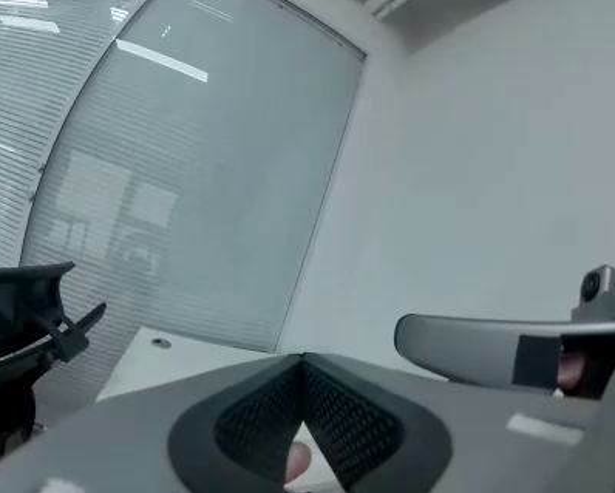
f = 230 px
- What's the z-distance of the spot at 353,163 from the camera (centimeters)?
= 104.1
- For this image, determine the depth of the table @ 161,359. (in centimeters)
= 58.7
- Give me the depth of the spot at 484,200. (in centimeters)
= 65.2
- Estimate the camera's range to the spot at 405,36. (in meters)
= 1.173
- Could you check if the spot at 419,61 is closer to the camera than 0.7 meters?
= Nope.
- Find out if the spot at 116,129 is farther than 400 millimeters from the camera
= Yep.
